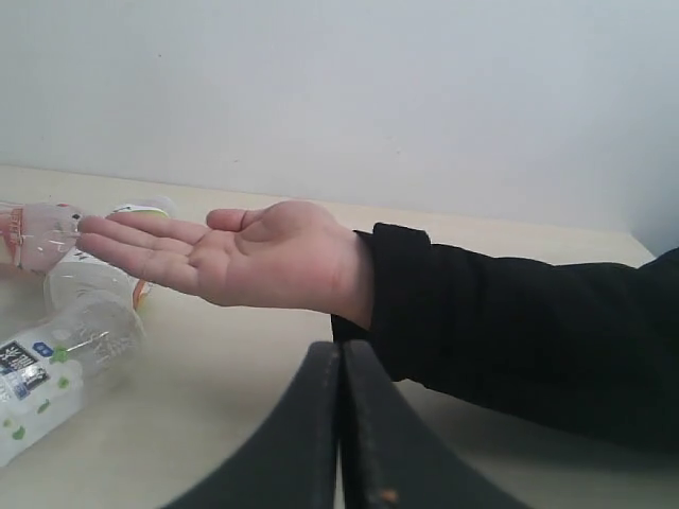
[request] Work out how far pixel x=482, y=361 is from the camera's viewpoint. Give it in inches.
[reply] 10.8 inches
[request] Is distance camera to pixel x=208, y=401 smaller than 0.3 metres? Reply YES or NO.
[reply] NO
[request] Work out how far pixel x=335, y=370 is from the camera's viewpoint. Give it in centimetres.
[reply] 10.0 centimetres
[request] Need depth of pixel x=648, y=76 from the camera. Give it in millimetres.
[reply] 620 millimetres
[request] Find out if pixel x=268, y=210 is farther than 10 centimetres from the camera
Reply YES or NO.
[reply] YES
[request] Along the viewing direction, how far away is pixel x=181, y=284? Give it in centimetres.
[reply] 26.3 centimetres
